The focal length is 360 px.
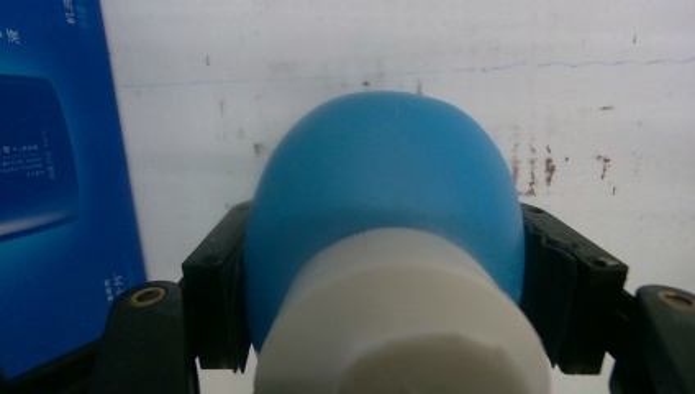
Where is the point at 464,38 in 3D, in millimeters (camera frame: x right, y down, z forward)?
(69, -91, 204)

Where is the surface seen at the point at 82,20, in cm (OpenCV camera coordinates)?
(-14.1, -9.4, 18.8)

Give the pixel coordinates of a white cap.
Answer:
[402, 320]

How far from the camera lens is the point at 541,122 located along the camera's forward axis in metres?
0.21

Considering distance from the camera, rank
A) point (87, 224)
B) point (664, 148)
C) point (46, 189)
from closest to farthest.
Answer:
point (46, 189)
point (87, 224)
point (664, 148)

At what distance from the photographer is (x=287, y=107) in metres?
0.21

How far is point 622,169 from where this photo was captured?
218 mm

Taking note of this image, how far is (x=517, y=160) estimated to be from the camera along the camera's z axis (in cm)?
21.8

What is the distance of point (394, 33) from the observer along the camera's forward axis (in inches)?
8.02

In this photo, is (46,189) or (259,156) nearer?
(46,189)

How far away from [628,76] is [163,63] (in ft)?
0.90

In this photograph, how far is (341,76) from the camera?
0.21m

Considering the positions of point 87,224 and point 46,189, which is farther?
point 87,224

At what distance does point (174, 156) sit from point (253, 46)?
0.08 meters

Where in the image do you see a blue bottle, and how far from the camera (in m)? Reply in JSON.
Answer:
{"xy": [386, 183], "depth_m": 0.072}

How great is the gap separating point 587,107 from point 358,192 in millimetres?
206

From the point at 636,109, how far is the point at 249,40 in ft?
0.77

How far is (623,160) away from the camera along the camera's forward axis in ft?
0.71

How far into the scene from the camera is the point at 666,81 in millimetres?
207
